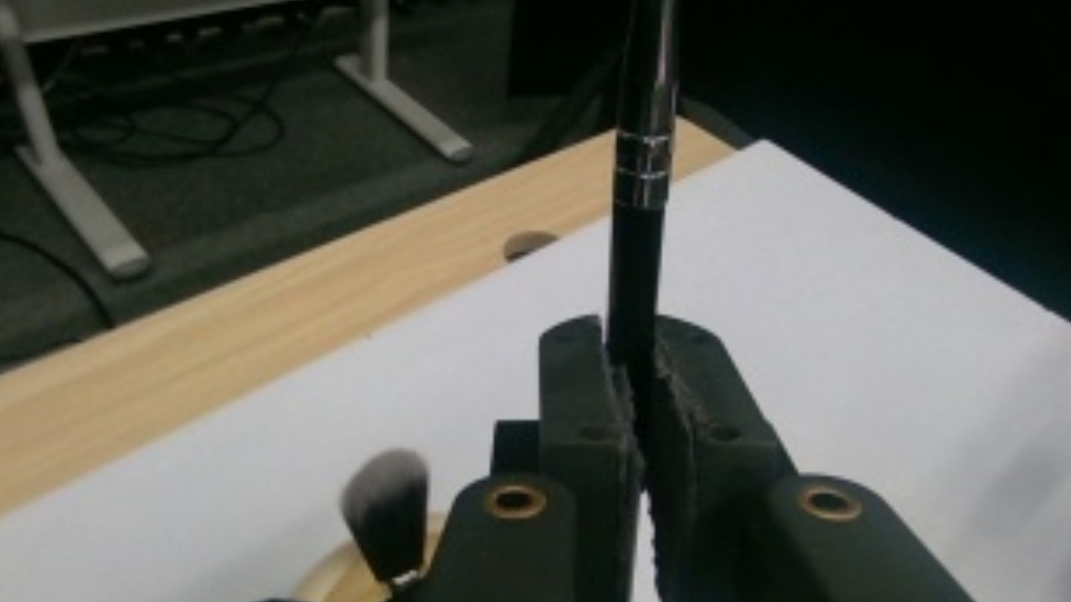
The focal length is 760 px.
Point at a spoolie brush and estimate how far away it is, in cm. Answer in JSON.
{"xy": [383, 498], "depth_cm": 21.0}
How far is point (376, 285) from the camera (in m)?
0.476
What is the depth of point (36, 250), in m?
1.366
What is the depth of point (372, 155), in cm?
173.6
